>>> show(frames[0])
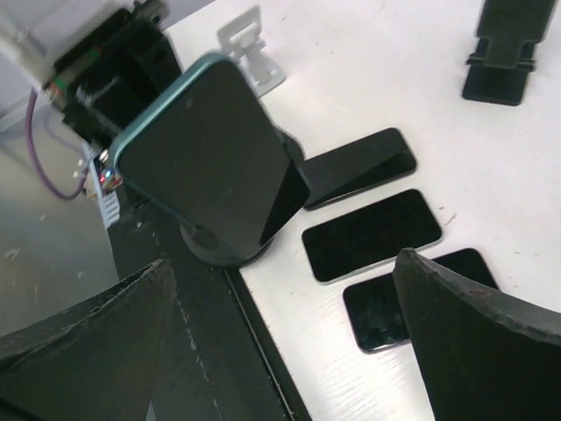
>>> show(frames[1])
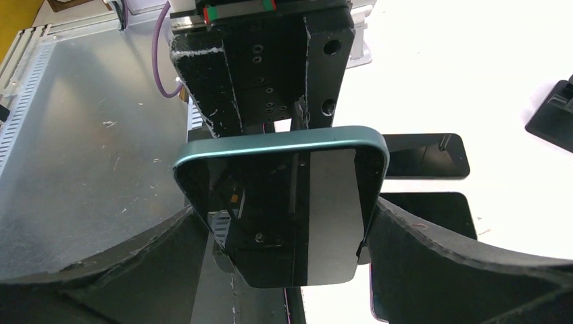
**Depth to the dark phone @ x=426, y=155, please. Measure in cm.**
The range from the camera to the dark phone @ x=426, y=155 is 40.8cm.

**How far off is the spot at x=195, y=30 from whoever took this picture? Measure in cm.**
The spot at x=195, y=30 has a depth from the camera of 12.0cm.

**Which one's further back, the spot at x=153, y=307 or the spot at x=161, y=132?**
Seen from the camera, of the spot at x=153, y=307 and the spot at x=161, y=132 the further one is the spot at x=161, y=132.

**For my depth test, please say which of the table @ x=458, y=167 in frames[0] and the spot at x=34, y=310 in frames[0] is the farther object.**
As for the table @ x=458, y=167 in frames[0] and the spot at x=34, y=310 in frames[0], the farther away is the spot at x=34, y=310 in frames[0].

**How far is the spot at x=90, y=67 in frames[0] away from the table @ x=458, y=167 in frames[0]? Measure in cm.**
In the real scene, the spot at x=90, y=67 in frames[0] and the table @ x=458, y=167 in frames[0] are separated by 39.2cm, point to point.

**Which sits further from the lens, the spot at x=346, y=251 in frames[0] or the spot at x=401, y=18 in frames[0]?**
Measured from the camera, the farther of the spot at x=401, y=18 in frames[0] and the spot at x=346, y=251 in frames[0] is the spot at x=401, y=18 in frames[0].

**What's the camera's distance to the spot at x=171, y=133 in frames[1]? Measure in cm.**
Along the camera's viewing axis, the spot at x=171, y=133 in frames[1] is 49.8cm out.

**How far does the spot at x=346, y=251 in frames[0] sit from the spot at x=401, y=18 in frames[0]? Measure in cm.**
The estimated distance from the spot at x=346, y=251 in frames[0] to the spot at x=401, y=18 in frames[0] is 39.0cm.

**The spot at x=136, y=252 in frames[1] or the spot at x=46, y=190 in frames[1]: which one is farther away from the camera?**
From the camera's viewpoint, the farther of the spot at x=136, y=252 in frames[1] and the spot at x=46, y=190 in frames[1] is the spot at x=46, y=190 in frames[1].

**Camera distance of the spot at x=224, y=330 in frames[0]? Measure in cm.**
The z-distance from the camera to the spot at x=224, y=330 in frames[0] is 42.2cm.

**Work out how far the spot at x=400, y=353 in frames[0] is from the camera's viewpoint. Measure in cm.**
Measured from the camera, the spot at x=400, y=353 in frames[0] is 11.5cm away.

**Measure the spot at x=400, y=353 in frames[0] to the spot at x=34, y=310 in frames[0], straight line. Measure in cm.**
Taking depth into account, the spot at x=400, y=353 in frames[0] and the spot at x=34, y=310 in frames[0] are 55.1cm apart.

